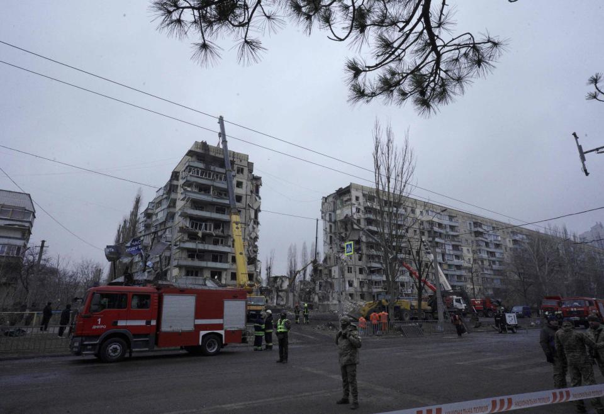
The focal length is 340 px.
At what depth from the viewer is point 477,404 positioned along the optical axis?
4.54m

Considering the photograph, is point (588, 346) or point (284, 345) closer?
point (588, 346)

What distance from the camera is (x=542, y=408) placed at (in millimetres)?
6004

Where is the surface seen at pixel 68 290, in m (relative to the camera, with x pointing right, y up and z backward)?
(-28.62, -10.29, -42.16)

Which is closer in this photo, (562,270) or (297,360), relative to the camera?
(297,360)

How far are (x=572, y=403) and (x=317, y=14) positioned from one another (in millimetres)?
7979

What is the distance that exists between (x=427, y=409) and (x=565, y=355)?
4.20 metres

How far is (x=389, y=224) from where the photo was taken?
26.1 meters

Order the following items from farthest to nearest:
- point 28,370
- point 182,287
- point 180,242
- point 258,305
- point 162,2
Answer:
point 180,242 > point 258,305 > point 182,287 > point 28,370 > point 162,2

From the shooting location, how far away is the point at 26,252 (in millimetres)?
41156

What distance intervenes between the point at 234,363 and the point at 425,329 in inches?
756

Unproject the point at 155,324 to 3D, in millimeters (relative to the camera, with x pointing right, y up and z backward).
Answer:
(-5448, -4374, -12766)

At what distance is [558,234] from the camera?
2709 inches

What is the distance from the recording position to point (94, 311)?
1158 cm

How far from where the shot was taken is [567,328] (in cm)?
644

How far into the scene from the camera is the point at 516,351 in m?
13.8

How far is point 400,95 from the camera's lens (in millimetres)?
5832

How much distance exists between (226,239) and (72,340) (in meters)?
42.3

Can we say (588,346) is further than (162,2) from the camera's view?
Yes

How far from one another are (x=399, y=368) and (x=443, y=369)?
3.94 ft

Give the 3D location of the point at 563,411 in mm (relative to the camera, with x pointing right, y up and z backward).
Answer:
(4423, -3454, -5824)

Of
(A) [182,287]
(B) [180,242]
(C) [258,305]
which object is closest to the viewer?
(A) [182,287]

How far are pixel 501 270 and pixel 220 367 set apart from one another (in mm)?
81300
